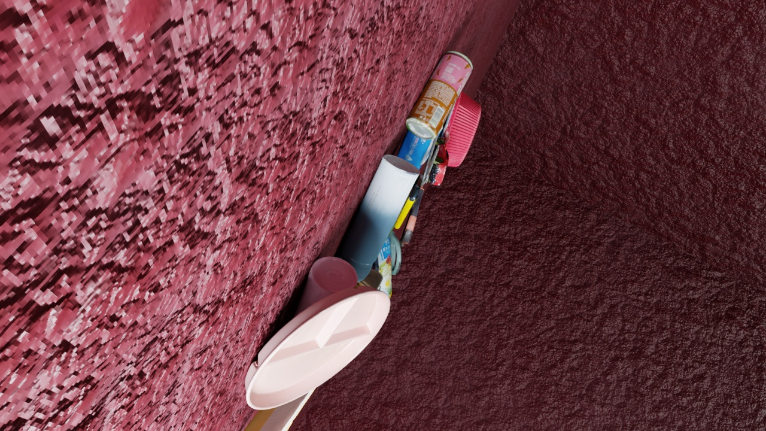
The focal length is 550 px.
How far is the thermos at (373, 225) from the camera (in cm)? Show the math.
Opposite edges: (404, 159), (351, 265)
Real size parallel to the image plane ≈ 19.3 cm
Size in the image = sqrt((404 - 351)^2 + (265 - 159)^2) = 119 px
Depth = focal length * real size / size in the image = 550 * 19.3 / 119 = 89.2 cm
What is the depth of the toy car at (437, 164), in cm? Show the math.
Opposite edges: (443, 137), (431, 184)
Real size parallel to the image plane ≈ 8.8 cm
Size in the image = sqrt((443 - 431)^2 + (184 - 137)^2) = 49 px
Depth = focal length * real size / size in the image = 550 * 8.8 / 49 = 98.8 cm
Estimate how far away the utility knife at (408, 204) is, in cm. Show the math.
Opposite edges: (418, 185), (395, 229)
Real size parallel to the image plane ≈ 8.5 cm
Size in the image = sqrt((418 - 395)^2 + (229 - 185)^2) = 50 px
Depth = focal length * real size / size in the image = 550 * 8.5 / 50 = 93.5 cm
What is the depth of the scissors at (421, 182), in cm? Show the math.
Opposite edges: (438, 148), (399, 238)
Real size parallel to the image plane ≈ 17.4 cm
Size in the image = sqrt((438 - 399)^2 + (238 - 148)^2) = 98 px
Depth = focal length * real size / size in the image = 550 * 17.4 / 98 = 97.7 cm
